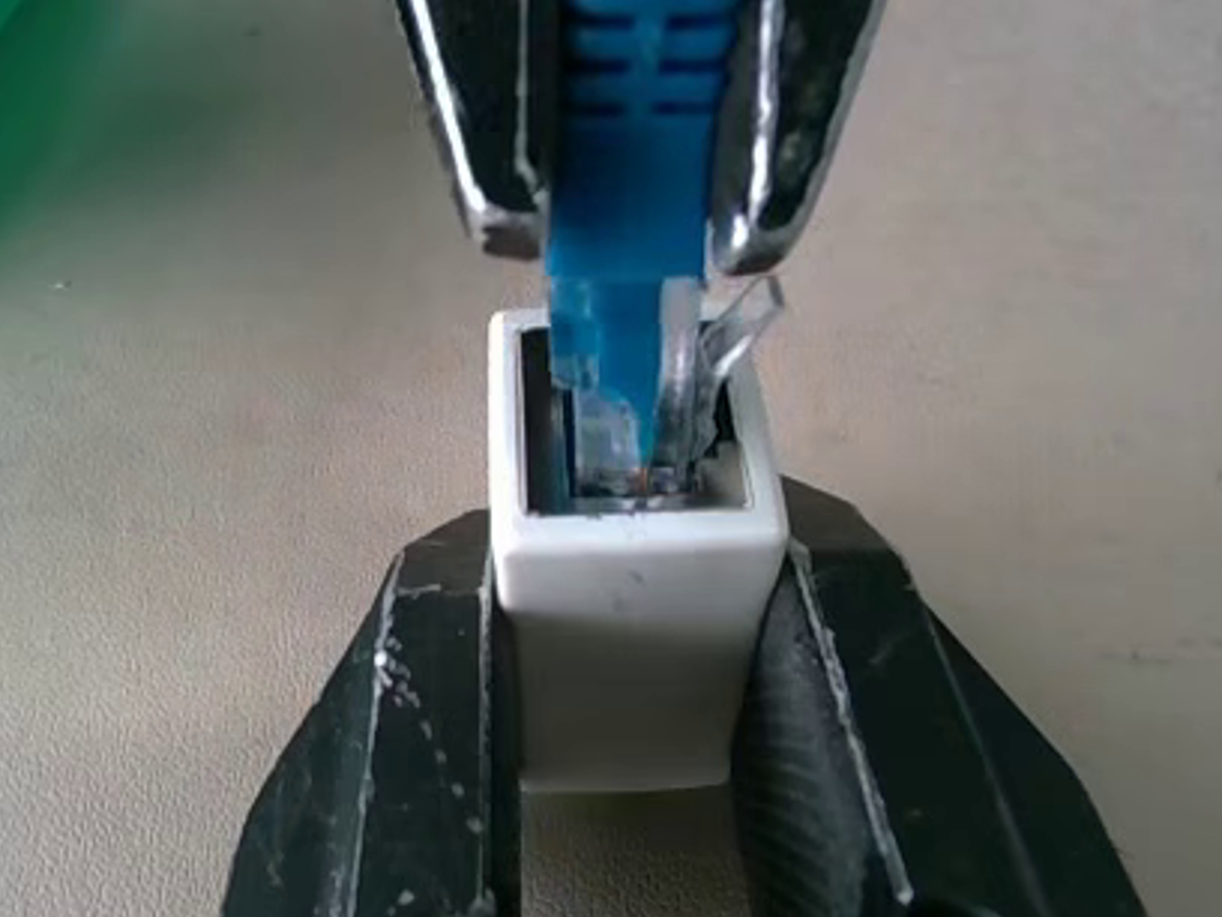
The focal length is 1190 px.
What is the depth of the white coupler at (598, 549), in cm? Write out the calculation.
True size ≈ 1.8 cm
Endpoints: (492, 549), (786, 549)
Apparent size = 786 - 492 = 294 px
Distance from the camera = focal length × true size / apparent size = 1190 × 1.8 / 294 = 7.3 cm
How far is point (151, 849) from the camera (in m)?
0.092
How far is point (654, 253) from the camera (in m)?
0.065
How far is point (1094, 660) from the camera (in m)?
0.094
